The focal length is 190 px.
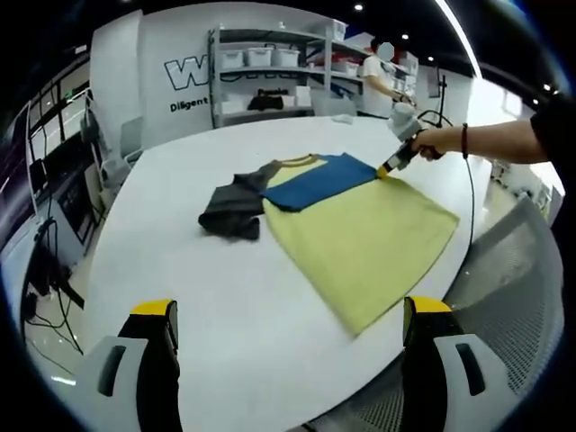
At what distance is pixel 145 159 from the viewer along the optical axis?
642 millimetres

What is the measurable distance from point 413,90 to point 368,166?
5114 millimetres

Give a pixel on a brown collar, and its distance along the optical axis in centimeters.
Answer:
[301,162], 49.3 centimeters

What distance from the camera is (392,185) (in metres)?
0.42

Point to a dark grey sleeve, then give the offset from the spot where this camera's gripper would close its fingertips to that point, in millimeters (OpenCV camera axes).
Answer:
[232,209], offset (-96, -62, 182)

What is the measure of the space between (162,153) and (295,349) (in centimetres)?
88.9

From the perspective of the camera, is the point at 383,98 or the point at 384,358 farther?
the point at 383,98

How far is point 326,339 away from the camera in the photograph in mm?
163

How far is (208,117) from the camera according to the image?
2183mm

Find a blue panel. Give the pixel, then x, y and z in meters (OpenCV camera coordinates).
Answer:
[315, 180], at (0.051, -0.079, 0.416)

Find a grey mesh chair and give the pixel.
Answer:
(513,288)

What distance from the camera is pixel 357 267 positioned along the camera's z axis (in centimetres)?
23.6

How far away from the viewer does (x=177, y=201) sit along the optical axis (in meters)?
0.36

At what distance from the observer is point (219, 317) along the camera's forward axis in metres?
0.18

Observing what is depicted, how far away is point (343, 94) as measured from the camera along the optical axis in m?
3.02

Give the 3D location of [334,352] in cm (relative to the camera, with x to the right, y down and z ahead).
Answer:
(4.2, 13.5, 15.2)

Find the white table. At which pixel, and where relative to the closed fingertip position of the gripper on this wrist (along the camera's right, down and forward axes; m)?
[180,270], offset (-0.154, 0.025, 0.103)

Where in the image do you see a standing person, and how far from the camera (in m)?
[378,76], 1.298 m

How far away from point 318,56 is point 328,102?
6.260ft

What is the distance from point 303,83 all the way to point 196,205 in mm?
3152

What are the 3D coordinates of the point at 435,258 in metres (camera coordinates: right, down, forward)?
(0.228, 0.068, 0.238)

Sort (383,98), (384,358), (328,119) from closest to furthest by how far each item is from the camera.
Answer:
(384,358) < (328,119) < (383,98)

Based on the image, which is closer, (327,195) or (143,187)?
(327,195)
